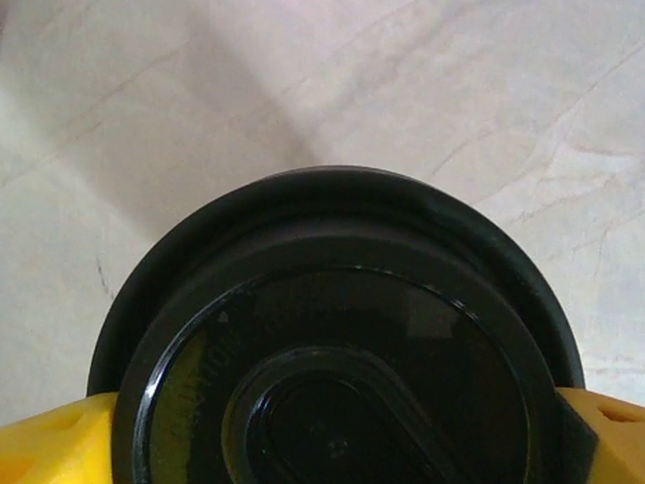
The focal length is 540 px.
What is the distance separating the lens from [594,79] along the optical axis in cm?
19.7

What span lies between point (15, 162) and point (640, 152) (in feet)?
0.77

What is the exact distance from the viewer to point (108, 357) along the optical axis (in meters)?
0.09

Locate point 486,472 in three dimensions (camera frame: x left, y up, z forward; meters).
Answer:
(-0.025, -0.034, 0.082)

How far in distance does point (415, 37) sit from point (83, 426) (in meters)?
0.17

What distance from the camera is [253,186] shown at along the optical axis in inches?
3.57

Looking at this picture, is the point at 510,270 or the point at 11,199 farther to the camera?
the point at 11,199

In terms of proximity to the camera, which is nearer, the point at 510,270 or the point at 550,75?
the point at 510,270

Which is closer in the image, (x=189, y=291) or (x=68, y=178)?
(x=189, y=291)

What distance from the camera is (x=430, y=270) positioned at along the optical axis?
0.251ft

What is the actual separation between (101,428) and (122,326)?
0.02 m

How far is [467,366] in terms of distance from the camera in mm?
80

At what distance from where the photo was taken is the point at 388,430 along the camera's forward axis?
81 millimetres

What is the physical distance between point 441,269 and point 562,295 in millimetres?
148

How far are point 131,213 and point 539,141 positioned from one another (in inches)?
6.10

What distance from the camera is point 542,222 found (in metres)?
0.20

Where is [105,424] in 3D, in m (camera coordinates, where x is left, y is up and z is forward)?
(0.032, -0.027, 0.082)

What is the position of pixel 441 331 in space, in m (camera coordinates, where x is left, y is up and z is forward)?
(-0.017, -0.013, 0.079)

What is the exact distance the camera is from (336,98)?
0.20 m

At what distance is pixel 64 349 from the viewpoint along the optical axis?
0.21 metres

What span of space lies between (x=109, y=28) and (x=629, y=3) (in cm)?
19.3
